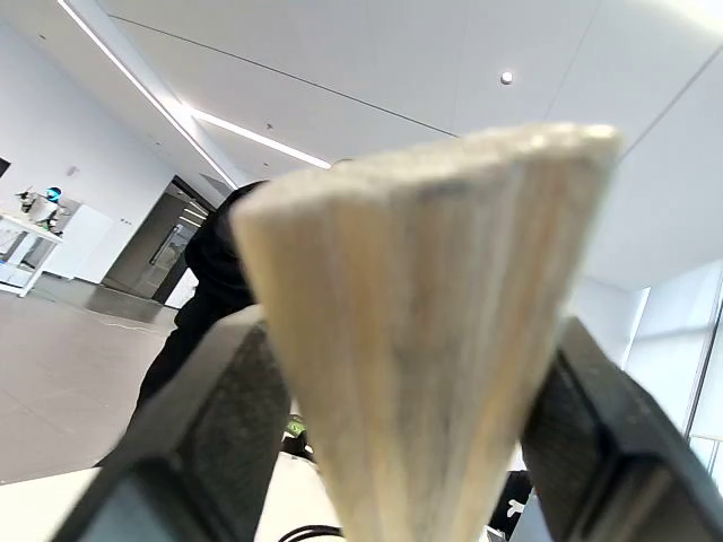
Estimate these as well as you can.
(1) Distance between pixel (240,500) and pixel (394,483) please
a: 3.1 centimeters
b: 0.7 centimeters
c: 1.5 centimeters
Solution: a
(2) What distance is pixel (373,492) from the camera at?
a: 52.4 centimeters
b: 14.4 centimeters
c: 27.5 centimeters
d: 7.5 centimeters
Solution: d
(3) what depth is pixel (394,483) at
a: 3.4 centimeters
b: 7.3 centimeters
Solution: b
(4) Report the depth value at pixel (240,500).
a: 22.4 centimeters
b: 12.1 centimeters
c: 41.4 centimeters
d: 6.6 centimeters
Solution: d
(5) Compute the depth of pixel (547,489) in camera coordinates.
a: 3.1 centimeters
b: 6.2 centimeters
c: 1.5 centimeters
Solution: b
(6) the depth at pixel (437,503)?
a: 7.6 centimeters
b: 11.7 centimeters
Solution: a
